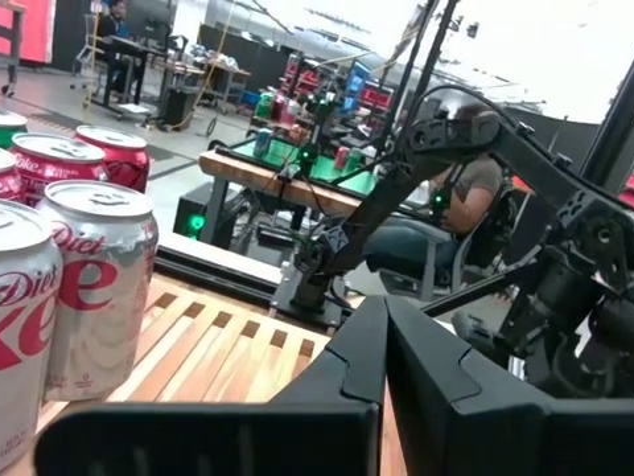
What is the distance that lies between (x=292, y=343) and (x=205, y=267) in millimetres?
476

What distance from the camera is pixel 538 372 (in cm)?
44.6

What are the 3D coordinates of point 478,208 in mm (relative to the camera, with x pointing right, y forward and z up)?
(763, 1962, 140)

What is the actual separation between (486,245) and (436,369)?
2220 mm

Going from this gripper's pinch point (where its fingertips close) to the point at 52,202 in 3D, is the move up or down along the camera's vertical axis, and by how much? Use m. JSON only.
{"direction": "up", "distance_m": 0.038}

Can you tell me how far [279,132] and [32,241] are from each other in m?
2.019

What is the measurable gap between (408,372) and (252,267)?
844 mm

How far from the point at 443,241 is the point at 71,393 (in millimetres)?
1875

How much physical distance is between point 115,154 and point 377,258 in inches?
70.41

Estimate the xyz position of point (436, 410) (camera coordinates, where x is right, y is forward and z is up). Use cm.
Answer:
(1.8, 6.3, -2.6)

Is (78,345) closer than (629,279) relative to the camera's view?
Yes

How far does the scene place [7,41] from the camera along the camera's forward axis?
4512 millimetres

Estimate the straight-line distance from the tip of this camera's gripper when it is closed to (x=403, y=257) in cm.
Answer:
196.2

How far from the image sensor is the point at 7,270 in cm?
17.5

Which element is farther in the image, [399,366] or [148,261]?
[148,261]

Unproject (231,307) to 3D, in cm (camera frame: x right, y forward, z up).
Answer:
(-8.2, 42.3, -6.8)

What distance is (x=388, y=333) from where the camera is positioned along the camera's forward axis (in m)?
0.084

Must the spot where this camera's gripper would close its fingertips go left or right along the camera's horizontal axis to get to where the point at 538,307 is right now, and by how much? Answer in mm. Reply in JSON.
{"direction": "right", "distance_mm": 237}

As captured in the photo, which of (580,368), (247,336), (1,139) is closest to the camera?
(1,139)

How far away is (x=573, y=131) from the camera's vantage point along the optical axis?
3.554 metres

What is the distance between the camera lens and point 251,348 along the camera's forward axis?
1.208ft

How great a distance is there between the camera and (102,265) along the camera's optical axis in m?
0.236

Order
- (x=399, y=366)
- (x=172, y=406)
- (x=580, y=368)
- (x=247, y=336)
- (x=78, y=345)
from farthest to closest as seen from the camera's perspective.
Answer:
1. (x=580, y=368)
2. (x=247, y=336)
3. (x=78, y=345)
4. (x=399, y=366)
5. (x=172, y=406)

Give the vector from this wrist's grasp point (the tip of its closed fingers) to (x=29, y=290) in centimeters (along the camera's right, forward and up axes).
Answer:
(-13.6, 7.5, -0.2)

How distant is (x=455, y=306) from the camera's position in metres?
0.732

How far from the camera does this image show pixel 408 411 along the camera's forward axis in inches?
3.10

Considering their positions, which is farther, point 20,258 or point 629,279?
point 629,279
